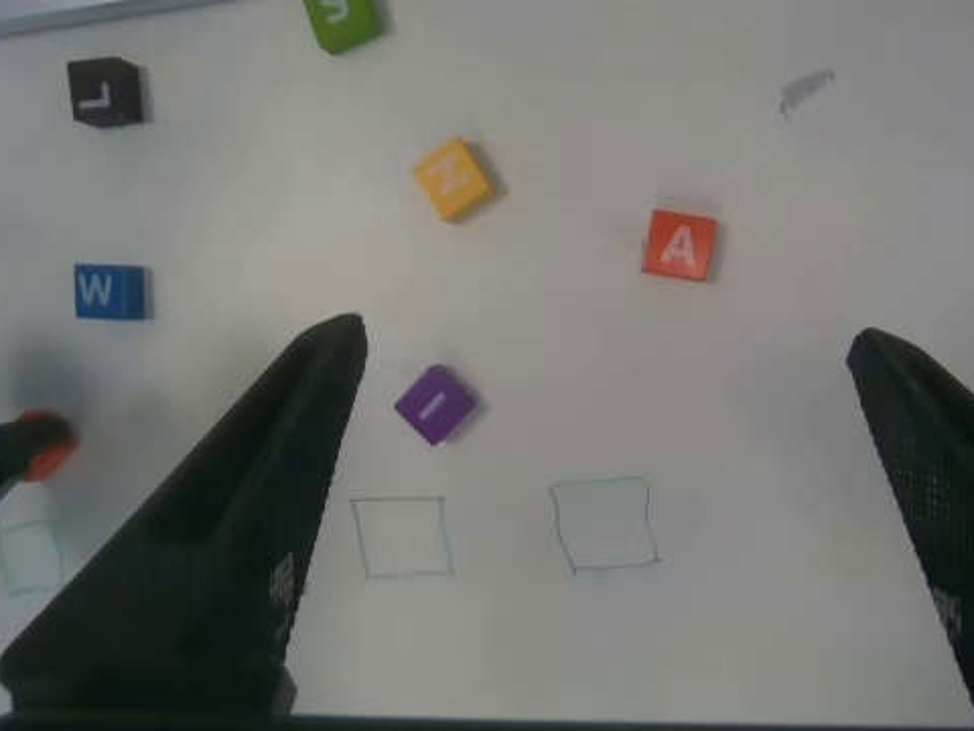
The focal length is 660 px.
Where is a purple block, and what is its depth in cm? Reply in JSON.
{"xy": [435, 405], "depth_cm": 33.3}
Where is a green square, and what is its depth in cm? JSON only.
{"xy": [331, 29], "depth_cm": 31.8}
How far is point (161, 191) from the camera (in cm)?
35.6
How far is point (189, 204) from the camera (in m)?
0.354
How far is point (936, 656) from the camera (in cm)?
33.0
